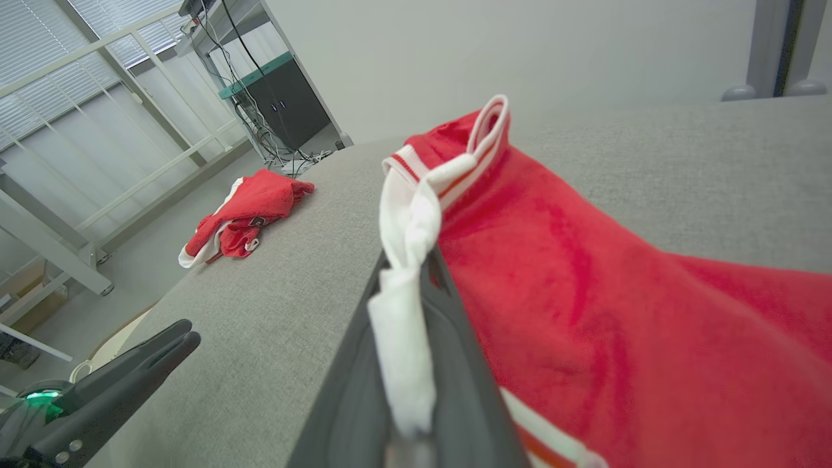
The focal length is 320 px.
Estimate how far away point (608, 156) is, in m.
0.261
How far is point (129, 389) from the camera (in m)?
0.167
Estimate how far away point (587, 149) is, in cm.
28.4
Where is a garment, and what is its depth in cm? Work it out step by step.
Pixel: (264, 195)
Edges: (195, 264), (283, 176)
Size in the image = sqrt((283 - 195)^2 + (264 - 176)^2) = 124 px
Real size: about 15.7 cm
Depth = focal length * real size / size in the image = 320 * 15.7 / 124 = 40.5 cm
